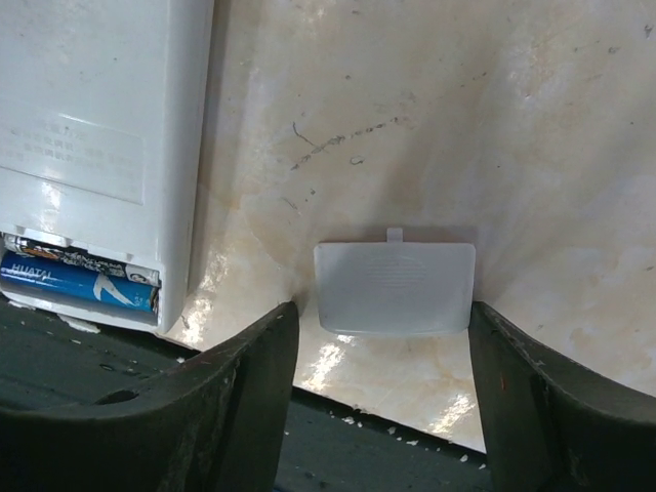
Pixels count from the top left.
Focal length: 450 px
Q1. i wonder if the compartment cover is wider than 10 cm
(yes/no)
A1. no

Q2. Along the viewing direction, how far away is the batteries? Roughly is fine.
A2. 13 cm

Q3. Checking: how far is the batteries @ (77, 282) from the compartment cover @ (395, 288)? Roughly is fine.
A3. 9 cm

